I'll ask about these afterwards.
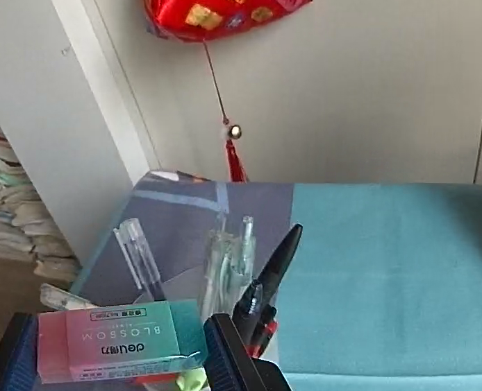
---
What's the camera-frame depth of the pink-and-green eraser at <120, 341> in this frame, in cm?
10.9 centimeters
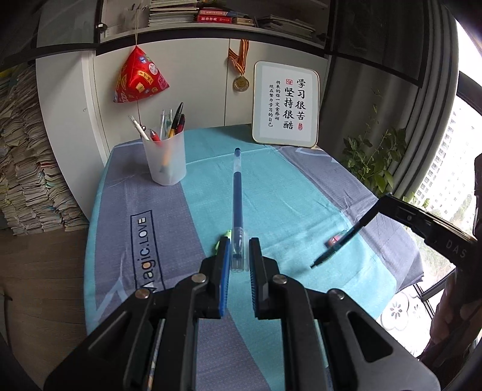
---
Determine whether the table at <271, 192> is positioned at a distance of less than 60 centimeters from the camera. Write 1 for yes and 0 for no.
1
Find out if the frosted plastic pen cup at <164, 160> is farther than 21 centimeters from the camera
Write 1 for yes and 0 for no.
1
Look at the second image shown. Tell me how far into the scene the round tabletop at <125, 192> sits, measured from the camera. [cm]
29.7 centimeters
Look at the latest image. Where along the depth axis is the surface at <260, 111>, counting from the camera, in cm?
44.4 centimeters
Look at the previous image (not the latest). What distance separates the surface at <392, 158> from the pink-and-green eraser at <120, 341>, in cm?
55.8 centimeters
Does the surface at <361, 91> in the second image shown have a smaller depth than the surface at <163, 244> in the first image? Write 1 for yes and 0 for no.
0
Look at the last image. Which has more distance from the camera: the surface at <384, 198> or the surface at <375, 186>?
The surface at <375, 186>
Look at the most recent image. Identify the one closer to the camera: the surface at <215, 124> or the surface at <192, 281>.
The surface at <192, 281>
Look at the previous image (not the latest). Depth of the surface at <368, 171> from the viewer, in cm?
62.2 centimeters
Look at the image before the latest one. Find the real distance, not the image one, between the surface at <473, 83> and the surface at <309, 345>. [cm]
41.4 centimeters
